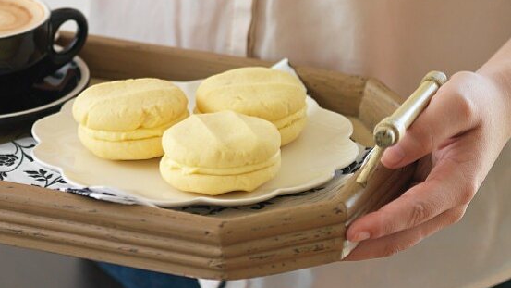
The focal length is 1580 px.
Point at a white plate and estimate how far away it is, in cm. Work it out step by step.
Position in the image: (148, 181)
Edge pixels: (42, 163), (356, 157)
Size in the image = sqrt((356 - 42)^2 + (163 - 157)^2) = 314 px
Physical size ≈ 20.0 cm
Distance from the camera = focal length * physical size / size in the image = 1580 * 20.0 / 314 = 100.6 cm
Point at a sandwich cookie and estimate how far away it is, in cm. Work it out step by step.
Position in the image: (220, 153)
Edge pixels: (162, 159), (279, 148)
Size in the image = sqrt((279 - 162)^2 + (159 - 148)^2) = 118 px
Physical size ≈ 7.2 cm
Distance from the camera = focal length * physical size / size in the image = 1580 * 7.2 / 118 = 96.4 cm
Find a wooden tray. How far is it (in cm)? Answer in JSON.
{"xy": [53, 219], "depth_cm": 93.6}
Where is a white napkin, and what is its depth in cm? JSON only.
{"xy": [51, 179], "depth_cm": 98.0}
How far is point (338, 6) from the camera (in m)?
1.19
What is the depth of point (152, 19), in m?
1.32
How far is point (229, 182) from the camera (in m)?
0.95
